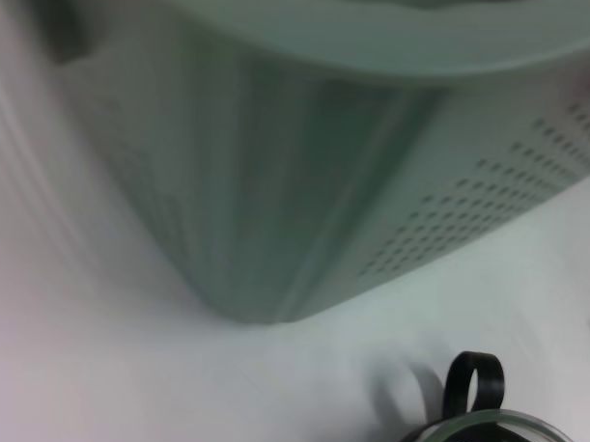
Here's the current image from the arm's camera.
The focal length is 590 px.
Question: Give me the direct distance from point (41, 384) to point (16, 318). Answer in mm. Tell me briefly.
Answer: ~28 mm

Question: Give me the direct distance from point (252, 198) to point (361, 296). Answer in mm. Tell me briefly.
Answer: ~143 mm

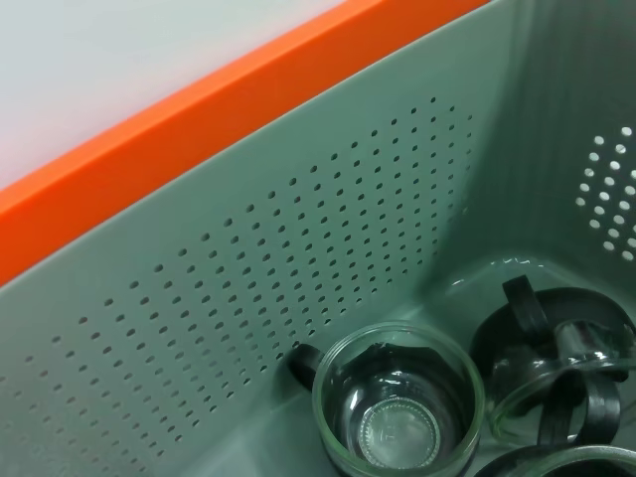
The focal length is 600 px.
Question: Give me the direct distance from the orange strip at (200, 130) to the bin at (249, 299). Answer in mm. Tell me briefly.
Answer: ~88 mm

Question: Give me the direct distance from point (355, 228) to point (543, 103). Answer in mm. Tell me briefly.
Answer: ~103 mm

